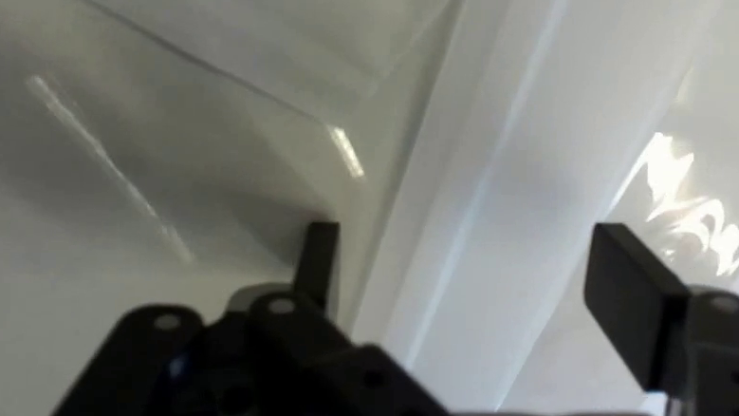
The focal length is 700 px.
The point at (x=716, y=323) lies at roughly 0.12 metres from the camera.
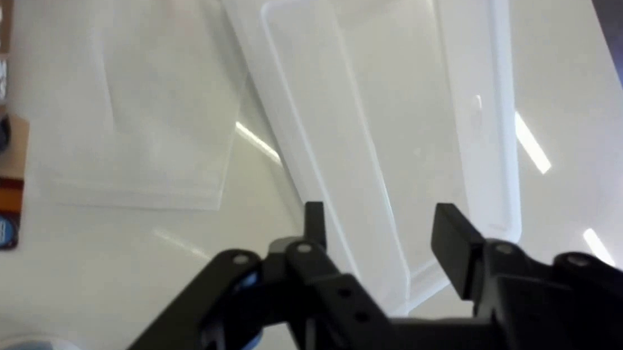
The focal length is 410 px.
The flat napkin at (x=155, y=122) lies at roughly 0.20 metres from the camera.
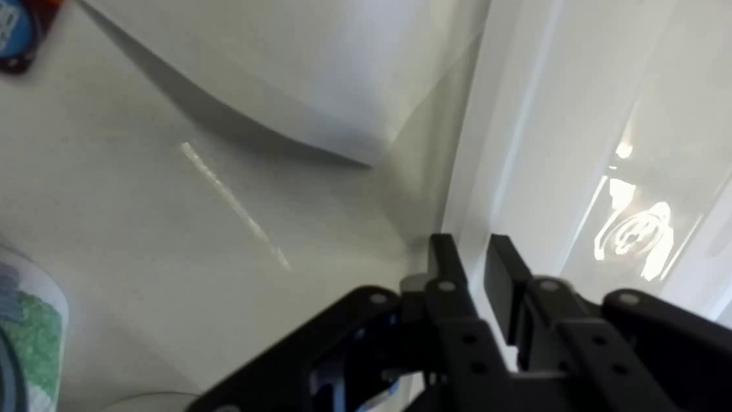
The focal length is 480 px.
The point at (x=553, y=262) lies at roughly 0.20 metres from the camera.
